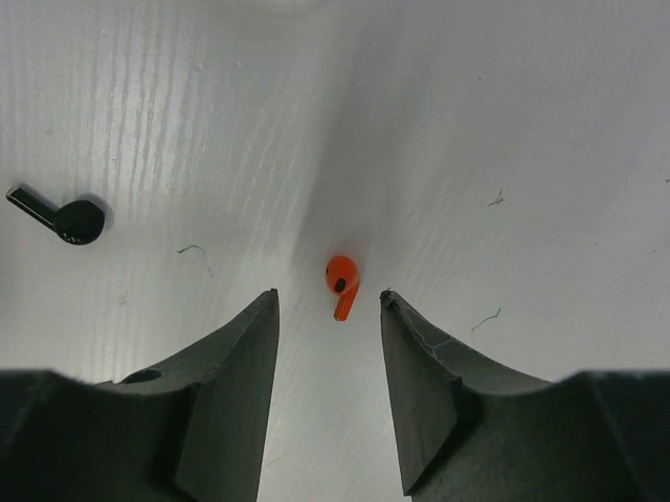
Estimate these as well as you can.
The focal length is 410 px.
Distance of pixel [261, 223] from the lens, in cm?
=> 16.1 cm.
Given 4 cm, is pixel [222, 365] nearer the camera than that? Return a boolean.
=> False
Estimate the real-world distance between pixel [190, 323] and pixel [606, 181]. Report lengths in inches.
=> 7.3 in.
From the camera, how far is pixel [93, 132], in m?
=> 0.141 m.
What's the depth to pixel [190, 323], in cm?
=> 17.9 cm.
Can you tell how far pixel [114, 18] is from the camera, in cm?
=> 12.6 cm.
